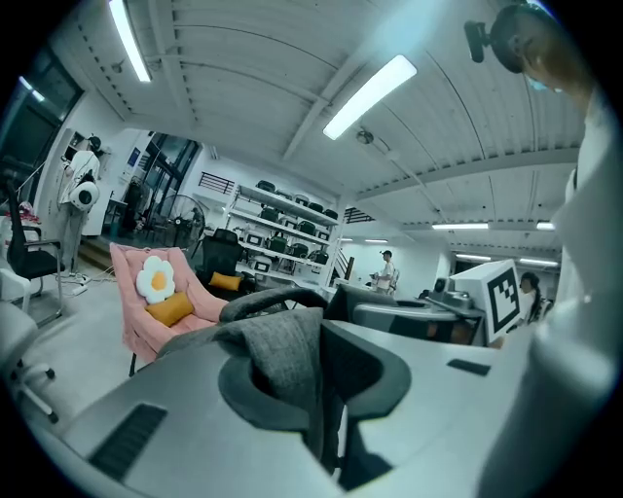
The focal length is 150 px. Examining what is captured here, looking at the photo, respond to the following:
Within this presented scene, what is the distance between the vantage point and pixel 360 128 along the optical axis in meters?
1.60

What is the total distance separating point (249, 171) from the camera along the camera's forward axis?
290.26 inches

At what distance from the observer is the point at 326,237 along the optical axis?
2837mm

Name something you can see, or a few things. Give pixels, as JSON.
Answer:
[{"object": "armchair", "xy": [130, 281]}]

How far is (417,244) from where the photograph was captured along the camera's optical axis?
15.035 ft

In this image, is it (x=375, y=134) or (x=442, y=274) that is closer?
(x=375, y=134)

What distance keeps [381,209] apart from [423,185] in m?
1.90

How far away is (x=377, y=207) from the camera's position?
3.74 metres

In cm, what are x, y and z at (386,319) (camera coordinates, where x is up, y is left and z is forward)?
(-7.1, -7.5, 12.8)

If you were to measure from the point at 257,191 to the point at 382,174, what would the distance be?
87.73 inches

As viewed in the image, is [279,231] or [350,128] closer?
[350,128]

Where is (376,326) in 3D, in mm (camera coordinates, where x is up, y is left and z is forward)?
(-79, -66, 131)

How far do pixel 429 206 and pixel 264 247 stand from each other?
12.037ft

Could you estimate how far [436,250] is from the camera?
13.156 feet

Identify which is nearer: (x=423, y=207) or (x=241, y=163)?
(x=423, y=207)

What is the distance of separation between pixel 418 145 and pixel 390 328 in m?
2.43

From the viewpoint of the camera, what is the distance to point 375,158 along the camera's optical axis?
6.833ft

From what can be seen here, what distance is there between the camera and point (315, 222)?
3.08 meters
